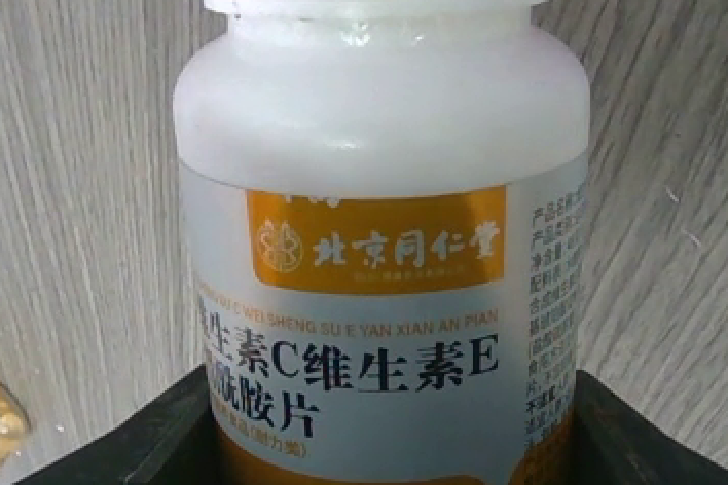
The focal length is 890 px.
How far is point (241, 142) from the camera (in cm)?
9.0
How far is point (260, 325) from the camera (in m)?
0.097
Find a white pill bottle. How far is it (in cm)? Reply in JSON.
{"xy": [381, 105], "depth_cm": 8.6}
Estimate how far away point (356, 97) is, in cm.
8.6
